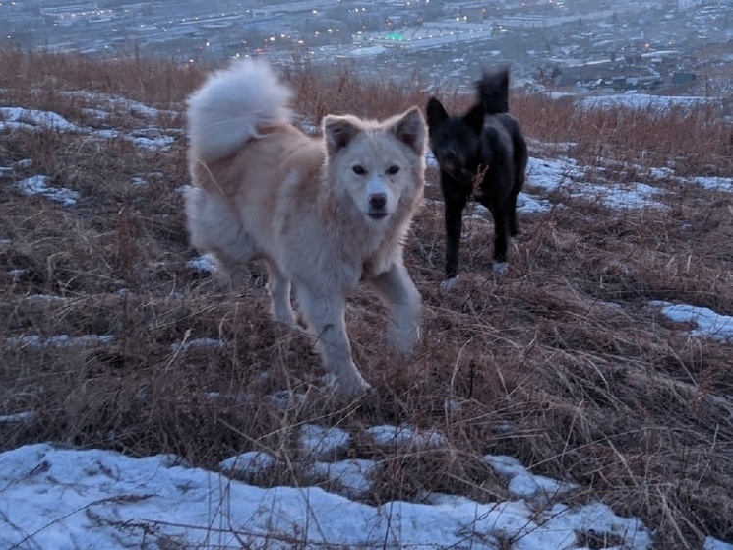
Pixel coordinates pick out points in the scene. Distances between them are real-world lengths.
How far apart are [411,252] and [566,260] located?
0.95 m

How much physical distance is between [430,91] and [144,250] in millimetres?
5283

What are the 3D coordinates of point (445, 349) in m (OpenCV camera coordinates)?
(0.31, 0.30, 2.92)

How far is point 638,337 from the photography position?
3317 mm

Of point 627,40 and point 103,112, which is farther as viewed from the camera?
point 627,40

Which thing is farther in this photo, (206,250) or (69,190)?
(69,190)

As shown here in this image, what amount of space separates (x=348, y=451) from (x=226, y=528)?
0.54 m

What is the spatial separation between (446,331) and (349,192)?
2.58 feet

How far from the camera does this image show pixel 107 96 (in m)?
7.67

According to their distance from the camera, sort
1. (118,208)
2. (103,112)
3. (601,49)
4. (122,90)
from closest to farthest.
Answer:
1. (118,208)
2. (103,112)
3. (122,90)
4. (601,49)

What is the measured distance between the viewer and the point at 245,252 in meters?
3.74

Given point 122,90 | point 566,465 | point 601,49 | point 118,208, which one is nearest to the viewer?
point 566,465

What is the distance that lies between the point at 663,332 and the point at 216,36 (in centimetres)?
986

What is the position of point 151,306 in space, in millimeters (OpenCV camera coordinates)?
(-944, 138, 3212)

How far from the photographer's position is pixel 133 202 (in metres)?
4.76

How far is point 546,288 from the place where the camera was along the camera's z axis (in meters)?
3.83

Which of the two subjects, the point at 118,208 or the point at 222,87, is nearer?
the point at 222,87

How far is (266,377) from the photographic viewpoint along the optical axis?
9.02 ft

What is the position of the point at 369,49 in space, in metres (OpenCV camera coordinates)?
(0.04, -3.34, 10.87)

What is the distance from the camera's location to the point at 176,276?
387cm

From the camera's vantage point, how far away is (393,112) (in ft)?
24.4

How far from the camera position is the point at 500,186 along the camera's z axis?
14.9 ft

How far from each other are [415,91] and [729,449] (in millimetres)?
6402
